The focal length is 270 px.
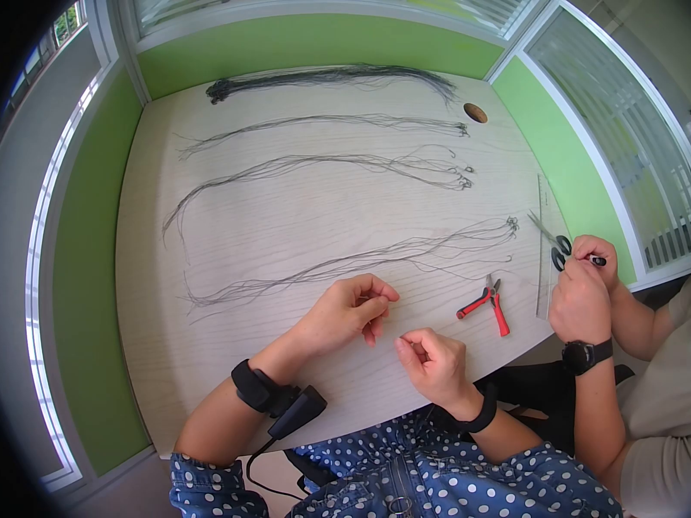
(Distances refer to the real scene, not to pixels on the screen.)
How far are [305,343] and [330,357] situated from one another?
74 mm

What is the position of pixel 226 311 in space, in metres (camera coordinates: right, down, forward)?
(-0.143, 0.061, 0.288)

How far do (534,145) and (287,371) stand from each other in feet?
2.089

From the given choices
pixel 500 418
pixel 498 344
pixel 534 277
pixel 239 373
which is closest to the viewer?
pixel 239 373

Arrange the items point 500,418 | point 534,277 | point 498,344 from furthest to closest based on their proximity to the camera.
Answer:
1. point 534,277
2. point 498,344
3. point 500,418

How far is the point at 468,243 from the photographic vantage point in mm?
358

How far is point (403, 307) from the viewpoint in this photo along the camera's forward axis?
322mm

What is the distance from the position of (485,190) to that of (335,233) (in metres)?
0.267

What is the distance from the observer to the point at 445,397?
10.05 inches

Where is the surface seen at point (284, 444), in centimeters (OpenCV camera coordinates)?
(-8.1, 21.8, 25.4)

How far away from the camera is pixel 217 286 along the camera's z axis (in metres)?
0.293

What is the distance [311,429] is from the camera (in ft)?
0.876

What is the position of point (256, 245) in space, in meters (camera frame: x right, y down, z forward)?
(-0.110, -0.017, 0.313)

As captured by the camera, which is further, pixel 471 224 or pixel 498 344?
pixel 471 224

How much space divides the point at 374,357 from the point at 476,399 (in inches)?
5.56

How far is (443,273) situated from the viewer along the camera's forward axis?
34.0 cm

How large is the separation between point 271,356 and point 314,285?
10.6 cm

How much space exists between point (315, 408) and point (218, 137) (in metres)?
0.385

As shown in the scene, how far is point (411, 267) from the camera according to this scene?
336 millimetres

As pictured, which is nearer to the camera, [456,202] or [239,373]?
[239,373]

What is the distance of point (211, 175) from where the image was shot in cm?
32.7

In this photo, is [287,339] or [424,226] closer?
[287,339]

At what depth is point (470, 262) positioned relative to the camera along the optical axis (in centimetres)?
35.3
